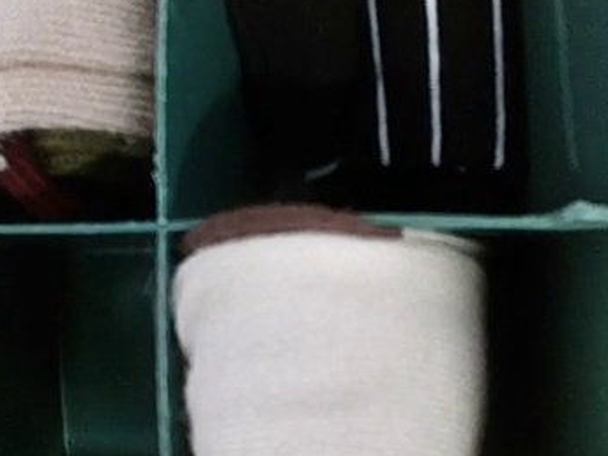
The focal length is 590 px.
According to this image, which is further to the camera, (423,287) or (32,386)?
(32,386)

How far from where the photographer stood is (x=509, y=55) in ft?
0.304

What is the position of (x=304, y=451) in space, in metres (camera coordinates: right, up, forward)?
(0.000, -0.025, 0.062)

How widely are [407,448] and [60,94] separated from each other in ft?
0.226

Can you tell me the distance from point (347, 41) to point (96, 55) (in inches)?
1.61

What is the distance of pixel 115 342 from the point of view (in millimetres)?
146

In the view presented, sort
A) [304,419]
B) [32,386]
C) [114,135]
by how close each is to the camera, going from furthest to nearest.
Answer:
1. [32,386]
2. [114,135]
3. [304,419]

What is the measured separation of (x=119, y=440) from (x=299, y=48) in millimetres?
110

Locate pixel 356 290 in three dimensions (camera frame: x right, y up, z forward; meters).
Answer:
(0.006, -0.007, 0.066)

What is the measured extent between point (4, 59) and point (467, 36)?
0.244 ft

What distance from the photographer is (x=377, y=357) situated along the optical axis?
6.4 centimetres

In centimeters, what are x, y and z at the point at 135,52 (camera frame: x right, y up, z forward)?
(-2.6, 2.7, 8.6)

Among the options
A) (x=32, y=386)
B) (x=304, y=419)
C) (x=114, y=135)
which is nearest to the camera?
(x=304, y=419)

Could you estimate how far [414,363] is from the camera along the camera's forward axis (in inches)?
2.56

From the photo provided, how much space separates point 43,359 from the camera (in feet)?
0.464

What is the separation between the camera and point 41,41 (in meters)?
0.083

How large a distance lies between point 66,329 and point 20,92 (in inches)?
3.28

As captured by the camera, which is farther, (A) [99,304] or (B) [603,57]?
(A) [99,304]

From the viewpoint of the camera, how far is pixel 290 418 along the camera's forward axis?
0.063 metres

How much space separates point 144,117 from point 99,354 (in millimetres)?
83

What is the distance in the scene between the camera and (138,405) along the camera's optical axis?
0.478ft

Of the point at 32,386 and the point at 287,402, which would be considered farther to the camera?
the point at 32,386

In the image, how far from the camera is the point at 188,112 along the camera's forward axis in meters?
0.084
